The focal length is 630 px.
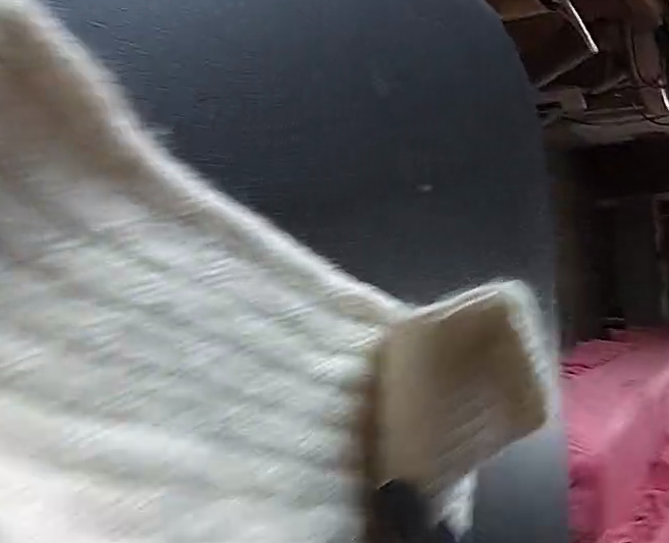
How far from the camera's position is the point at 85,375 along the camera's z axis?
0.575 ft

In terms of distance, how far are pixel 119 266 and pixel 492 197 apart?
277mm

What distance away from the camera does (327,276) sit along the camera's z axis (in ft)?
0.862

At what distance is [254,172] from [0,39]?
0.112 m

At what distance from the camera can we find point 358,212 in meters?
0.289

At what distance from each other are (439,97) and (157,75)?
198 millimetres

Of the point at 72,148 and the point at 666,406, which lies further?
the point at 666,406

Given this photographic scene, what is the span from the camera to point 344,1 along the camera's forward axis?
296 mm

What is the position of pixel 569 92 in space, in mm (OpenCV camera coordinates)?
(583, -495, 1533)

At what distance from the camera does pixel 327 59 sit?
28.3 centimetres

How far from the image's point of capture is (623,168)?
244.2 cm

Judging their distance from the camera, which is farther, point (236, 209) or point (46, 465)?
point (236, 209)

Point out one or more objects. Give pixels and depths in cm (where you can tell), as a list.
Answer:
- pink cloth (662, 466): 110.4 cm
- cuff (460, 381)

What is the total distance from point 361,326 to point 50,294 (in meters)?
0.141

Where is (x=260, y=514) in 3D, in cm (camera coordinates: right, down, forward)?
(-2.9, 8.6, 21.6)

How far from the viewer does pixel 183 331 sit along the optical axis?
20.6cm

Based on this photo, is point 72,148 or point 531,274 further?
point 531,274

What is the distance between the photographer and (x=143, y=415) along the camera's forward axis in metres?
0.188
